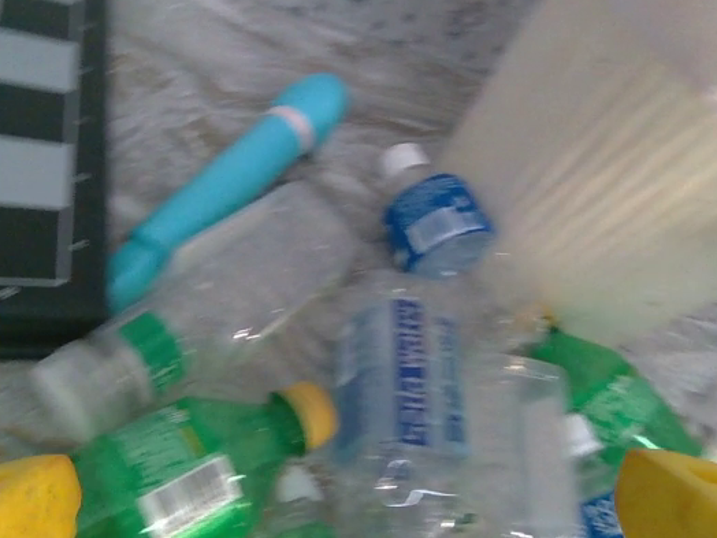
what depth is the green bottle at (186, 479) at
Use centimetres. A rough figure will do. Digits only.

18

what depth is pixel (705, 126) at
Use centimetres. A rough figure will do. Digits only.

26

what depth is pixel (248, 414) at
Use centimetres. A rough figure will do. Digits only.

22

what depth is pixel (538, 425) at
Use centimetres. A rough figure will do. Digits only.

28

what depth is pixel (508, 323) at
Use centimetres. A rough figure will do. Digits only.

31

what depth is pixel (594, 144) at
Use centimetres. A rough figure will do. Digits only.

30

